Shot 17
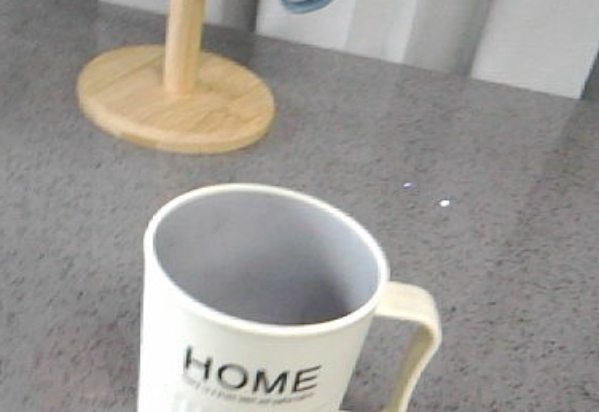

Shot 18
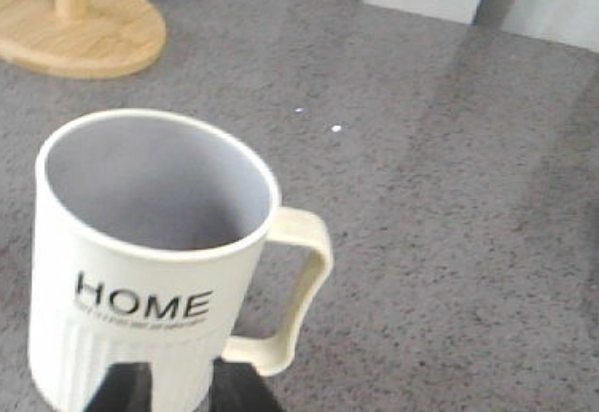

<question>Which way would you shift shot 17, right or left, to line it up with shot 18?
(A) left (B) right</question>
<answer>(A)</answer>
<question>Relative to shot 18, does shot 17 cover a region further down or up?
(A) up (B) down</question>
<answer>(A)</answer>
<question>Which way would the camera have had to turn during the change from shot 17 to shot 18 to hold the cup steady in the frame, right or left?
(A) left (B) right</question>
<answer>(A)</answer>
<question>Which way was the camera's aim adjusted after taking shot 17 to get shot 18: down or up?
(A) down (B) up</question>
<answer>(A)</answer>
